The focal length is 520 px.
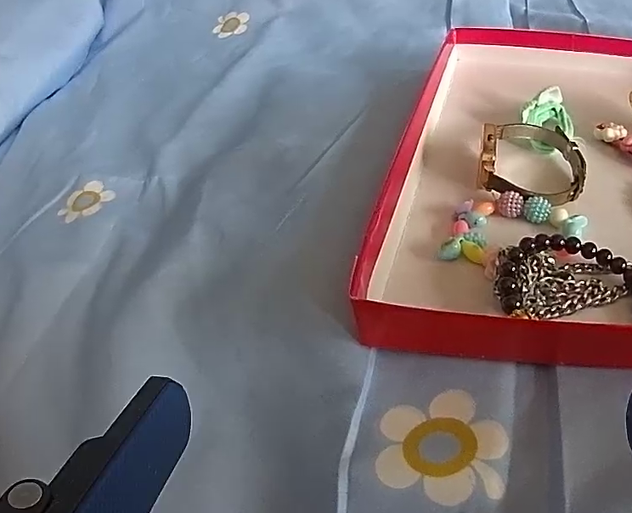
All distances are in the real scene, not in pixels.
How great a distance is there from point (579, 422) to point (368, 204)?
0.155 m

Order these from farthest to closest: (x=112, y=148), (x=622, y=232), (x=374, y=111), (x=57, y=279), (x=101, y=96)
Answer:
(x=101, y=96) > (x=112, y=148) > (x=374, y=111) > (x=57, y=279) > (x=622, y=232)

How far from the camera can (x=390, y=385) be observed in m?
0.196

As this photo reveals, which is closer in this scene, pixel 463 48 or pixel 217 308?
pixel 217 308

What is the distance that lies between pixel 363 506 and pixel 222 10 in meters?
0.595

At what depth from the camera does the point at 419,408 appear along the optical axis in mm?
186

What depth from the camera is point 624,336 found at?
157 millimetres

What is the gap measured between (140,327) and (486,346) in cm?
17.0

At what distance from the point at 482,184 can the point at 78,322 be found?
237mm

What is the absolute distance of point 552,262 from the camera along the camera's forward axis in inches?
8.33

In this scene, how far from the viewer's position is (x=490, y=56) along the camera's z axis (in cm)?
37.4

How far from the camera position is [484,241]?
23.3 centimetres

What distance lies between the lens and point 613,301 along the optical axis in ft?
0.635

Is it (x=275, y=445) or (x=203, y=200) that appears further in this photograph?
(x=203, y=200)

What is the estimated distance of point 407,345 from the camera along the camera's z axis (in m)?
0.199

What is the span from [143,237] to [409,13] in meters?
0.372

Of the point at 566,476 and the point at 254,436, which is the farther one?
the point at 254,436

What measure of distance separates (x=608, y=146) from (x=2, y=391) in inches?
15.10

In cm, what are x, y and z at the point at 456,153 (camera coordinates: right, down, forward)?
(8.1, -6.0, 29.3)

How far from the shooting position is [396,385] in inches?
7.69

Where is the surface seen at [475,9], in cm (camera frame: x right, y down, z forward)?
(15.9, -25.9, 48.6)

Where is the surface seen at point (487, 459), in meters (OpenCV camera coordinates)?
(0.056, 0.070, 0.161)

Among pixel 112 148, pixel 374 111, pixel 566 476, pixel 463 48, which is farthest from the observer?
pixel 112 148
